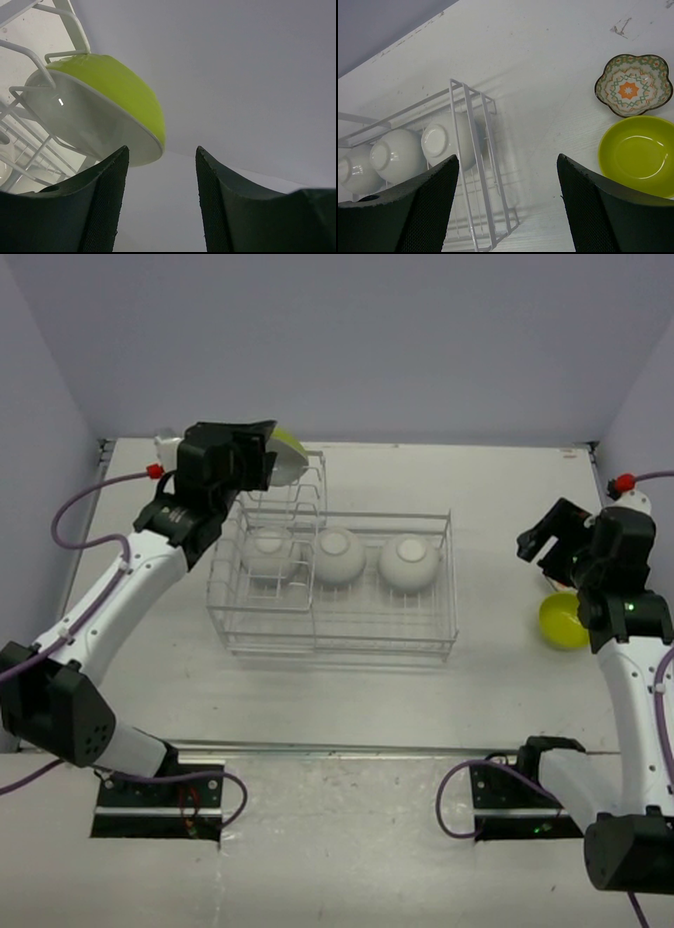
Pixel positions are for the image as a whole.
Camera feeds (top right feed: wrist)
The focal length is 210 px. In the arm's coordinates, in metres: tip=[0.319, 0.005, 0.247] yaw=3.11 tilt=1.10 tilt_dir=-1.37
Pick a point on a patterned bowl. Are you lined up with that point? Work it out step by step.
Patterned bowl: at (633, 84)
Going straight down, the gripper lands at: (566, 160)
Error right in the picture: about 0.112 m
Error up in the picture: about 0.119 m
Picture right, in the arm's axes = (cos(yaw), sin(yaw)) = (cos(3.11), sin(3.11)) = (-1.000, 0.032)
Picture up, in the arm's axes = (-sin(yaw), cos(yaw)) = (-0.032, -1.000)
Move = error right * picture right + error up * picture up = 0.112 * (-1.000, 0.032) + 0.119 * (-0.032, -1.000) = (-0.116, -0.115) m
Goal = tip + move = (0.319, 0.005) + (-0.116, -0.115) = (0.203, -0.110) m
Length of the move = sqrt((-0.116)^2 + (-0.115)^2) = 0.163 m
Lined up (within 0.02 m)? 0.163 >= 0.02, so no
